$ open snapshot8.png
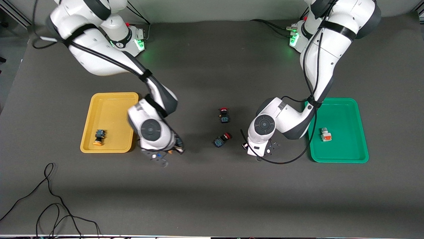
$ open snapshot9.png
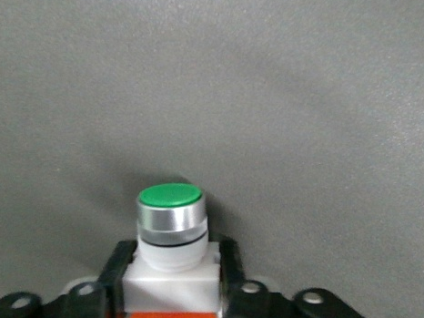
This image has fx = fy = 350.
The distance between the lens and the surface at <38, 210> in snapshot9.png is 158 millimeters.
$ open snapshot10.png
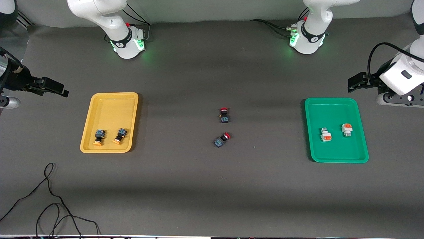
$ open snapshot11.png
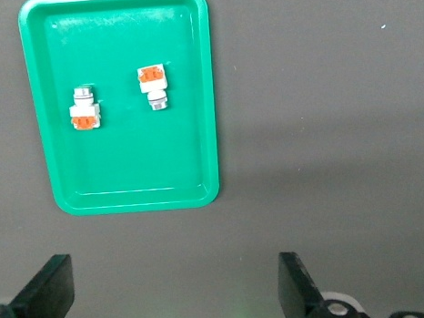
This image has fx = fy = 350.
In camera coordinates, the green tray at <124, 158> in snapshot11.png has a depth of 566 millimeters.
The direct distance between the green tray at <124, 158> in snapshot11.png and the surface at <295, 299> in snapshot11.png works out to 475 millimeters.
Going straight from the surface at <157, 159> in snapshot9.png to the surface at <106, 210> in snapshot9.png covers 33 millimeters.
